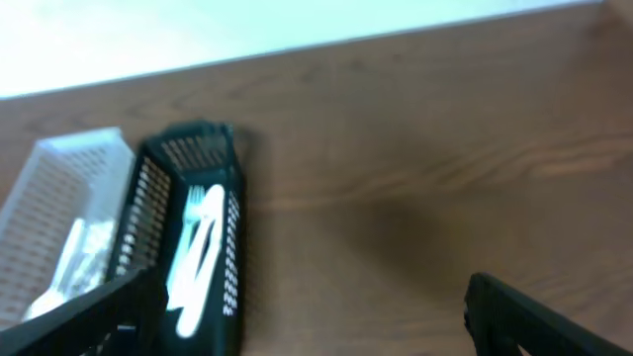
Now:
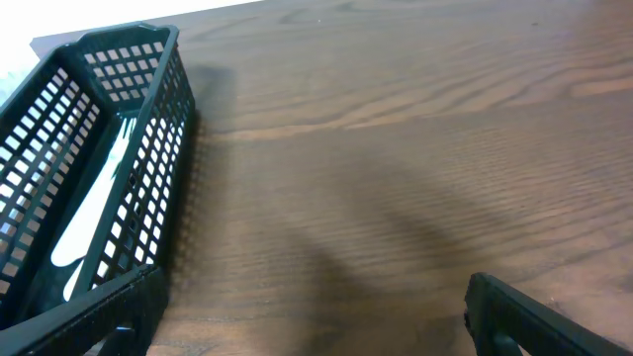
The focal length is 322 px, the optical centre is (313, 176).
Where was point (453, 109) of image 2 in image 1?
[440, 183]
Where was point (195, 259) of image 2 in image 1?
[258, 306]
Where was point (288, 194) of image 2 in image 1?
[318, 256]
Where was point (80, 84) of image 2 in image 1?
[158, 163]
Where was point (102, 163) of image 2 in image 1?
[180, 226]
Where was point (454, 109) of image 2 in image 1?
[441, 183]
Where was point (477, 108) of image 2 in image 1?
[458, 183]
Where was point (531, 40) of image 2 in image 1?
[510, 111]
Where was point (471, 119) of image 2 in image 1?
[453, 193]
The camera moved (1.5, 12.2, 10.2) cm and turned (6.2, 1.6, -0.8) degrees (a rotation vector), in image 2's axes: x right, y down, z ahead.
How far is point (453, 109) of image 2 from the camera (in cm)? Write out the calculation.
Match in image 1: (440, 183)
Lens distortion: small
Without the rotation = (440, 183) rotated by (-6.2, -1.6, 0.8) degrees = (430, 220)
Shift in y = 220 - 109 = 111 px
Pixels from centre = 220 - 176 = 44 px
Depth = (focal length · move down - pixels from centre · move ahead) / shift = (322 · 12.2 - 44 · 10.2) / 111 = (3928.4 - 448.8) / 111 = 3479.6 / 111 = 31.3 cm
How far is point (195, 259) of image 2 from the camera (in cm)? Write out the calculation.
Match in image 1: (258, 306)
Lens distortion: small
Without the rotation = (258, 306) rotated by (-6.2, -1.6, 0.8) degrees = (243, 348)
Shift in y = 348 - 259 = 89 px
Pixels from centre = 348 - 176 = 172 px
Depth = (focal length · move down - pixels from centre · move ahead) / shift = (322 · 12.2 - 172 · 10.2) / 89 = (3928.4 - 1754.4) / 89 = 2174 / 89 = 24.4 cm
